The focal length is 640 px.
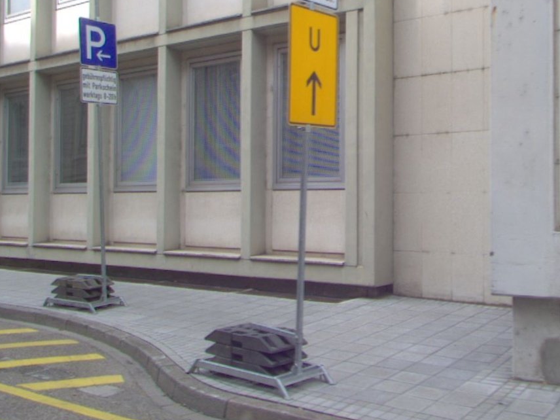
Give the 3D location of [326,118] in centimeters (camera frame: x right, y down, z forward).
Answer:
(38, -71, 514)

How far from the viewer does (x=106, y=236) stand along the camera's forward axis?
12.8 m

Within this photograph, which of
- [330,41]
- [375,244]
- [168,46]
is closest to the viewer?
[330,41]

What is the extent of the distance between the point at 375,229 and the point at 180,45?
195 inches

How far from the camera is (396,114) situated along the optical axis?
914 centimetres

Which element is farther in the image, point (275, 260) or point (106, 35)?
point (275, 260)

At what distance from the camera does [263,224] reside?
10.4 meters

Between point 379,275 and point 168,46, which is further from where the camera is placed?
point 168,46

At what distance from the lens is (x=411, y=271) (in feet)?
29.5

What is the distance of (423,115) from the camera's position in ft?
29.2

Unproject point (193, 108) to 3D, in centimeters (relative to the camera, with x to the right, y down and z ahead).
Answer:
(-149, -172, 1143)

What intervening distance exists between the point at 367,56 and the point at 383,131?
1.03 metres

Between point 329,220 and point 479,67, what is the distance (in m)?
3.02

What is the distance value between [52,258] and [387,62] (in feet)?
26.4

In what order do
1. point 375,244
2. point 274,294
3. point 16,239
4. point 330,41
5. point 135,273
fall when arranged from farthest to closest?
point 16,239, point 135,273, point 274,294, point 375,244, point 330,41

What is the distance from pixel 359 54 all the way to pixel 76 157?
7.91 meters

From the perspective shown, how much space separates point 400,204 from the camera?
29.9 ft

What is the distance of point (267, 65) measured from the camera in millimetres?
10365

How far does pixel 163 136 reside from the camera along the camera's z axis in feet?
37.5

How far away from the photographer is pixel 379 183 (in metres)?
8.82

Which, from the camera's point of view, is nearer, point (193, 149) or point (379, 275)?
point (379, 275)

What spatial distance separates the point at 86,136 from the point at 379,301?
28.2 ft

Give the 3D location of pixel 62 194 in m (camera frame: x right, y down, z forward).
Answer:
(-4.44, -0.32, 13.76)
